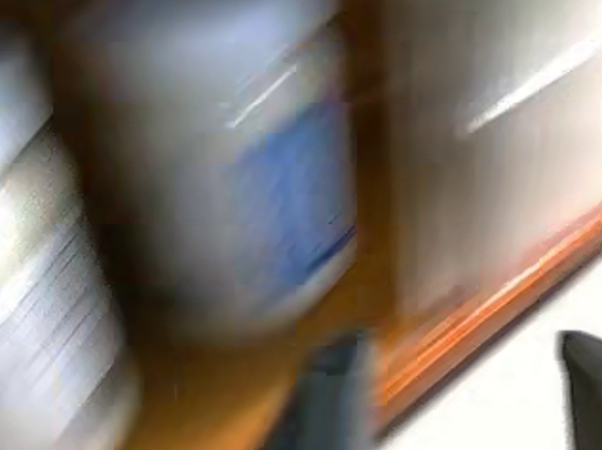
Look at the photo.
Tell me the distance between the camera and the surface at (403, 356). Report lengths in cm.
Roughly 21.1cm.
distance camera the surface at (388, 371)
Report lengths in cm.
About 20.6cm.
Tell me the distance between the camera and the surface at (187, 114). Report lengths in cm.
19.6cm, roughly.
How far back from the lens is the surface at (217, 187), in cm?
Somewhere near 20.5cm.
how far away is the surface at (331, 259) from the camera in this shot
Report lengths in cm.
About 22.8cm.
